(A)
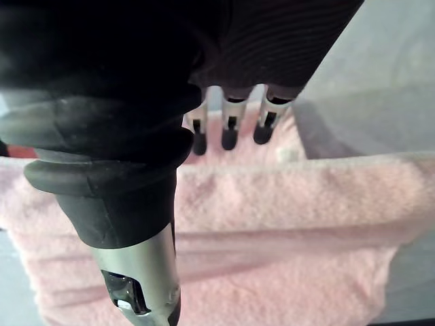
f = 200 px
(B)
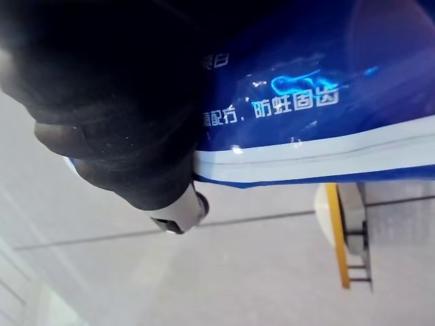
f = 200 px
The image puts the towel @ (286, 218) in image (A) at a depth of 22.1 cm.
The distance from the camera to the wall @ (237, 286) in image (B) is 71.9 cm.
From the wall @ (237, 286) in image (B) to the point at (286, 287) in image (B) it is 16.5 cm.
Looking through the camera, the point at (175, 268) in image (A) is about 9.0 cm away.
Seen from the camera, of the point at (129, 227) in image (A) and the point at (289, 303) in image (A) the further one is the point at (289, 303) in image (A).
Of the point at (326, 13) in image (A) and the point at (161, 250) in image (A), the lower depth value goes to the point at (326, 13) in image (A).
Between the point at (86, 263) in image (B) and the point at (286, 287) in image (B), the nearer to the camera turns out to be the point at (286, 287) in image (B).
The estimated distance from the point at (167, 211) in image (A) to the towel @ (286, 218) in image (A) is 18.1 cm.
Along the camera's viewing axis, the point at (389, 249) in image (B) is 48.3 cm out.
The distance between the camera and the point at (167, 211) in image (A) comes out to 7.2 cm.
